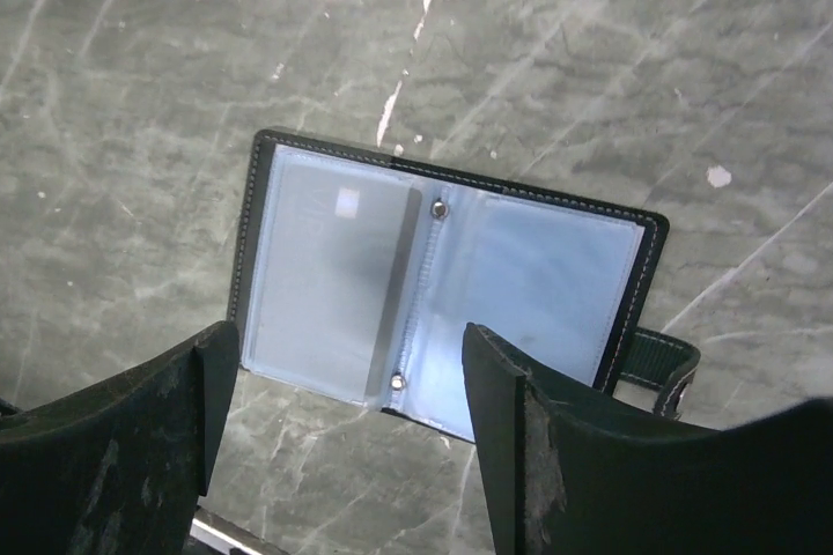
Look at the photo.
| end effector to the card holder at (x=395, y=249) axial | 0.051 metres |
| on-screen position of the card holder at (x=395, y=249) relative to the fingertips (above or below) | above |
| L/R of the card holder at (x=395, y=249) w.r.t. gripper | right |
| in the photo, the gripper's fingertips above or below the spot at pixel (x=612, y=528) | above |
